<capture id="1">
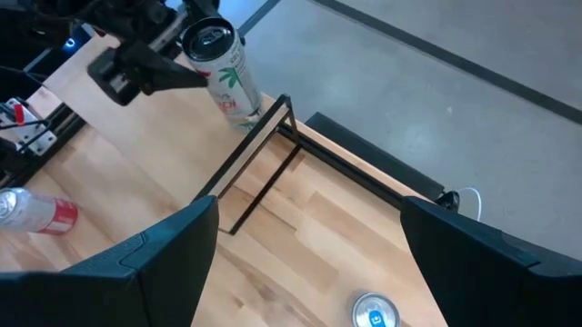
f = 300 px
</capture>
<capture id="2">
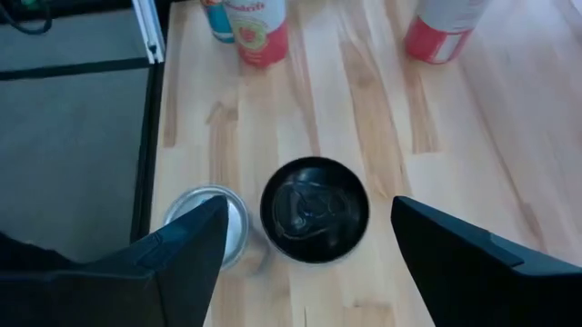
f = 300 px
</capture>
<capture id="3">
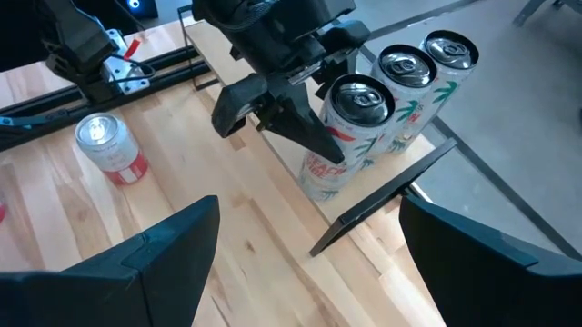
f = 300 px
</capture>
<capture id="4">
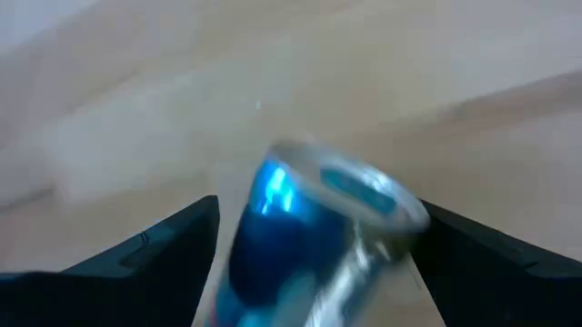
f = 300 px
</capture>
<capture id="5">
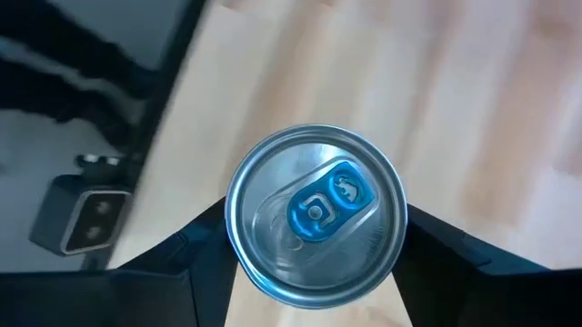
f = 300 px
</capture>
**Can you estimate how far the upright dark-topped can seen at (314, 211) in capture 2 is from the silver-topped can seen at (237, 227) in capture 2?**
Around 50 mm

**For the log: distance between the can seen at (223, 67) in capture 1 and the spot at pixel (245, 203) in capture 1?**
Around 288 mm

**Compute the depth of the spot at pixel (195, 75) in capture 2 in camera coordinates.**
Around 382 mm

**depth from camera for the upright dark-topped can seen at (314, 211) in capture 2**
Around 150 mm

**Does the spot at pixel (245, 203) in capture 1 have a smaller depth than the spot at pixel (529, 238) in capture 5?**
No

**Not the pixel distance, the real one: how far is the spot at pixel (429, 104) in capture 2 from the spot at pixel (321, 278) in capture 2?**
Around 229 mm

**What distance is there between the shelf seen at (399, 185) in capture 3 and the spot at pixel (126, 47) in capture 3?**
Around 624 mm

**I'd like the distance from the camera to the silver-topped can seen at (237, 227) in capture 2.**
Around 173 mm

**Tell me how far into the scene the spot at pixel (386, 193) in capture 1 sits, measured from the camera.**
Around 499 mm

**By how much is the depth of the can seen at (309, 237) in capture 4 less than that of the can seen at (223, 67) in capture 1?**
229 mm

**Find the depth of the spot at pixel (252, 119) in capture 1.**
Around 416 mm

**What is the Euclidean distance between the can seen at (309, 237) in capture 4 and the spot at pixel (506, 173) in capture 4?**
Around 78 mm

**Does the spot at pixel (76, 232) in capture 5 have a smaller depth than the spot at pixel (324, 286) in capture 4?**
No

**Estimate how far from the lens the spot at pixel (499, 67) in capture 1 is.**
Around 1516 mm

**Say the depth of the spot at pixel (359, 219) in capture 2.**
Around 147 mm

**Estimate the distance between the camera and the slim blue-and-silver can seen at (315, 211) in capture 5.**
Around 85 mm

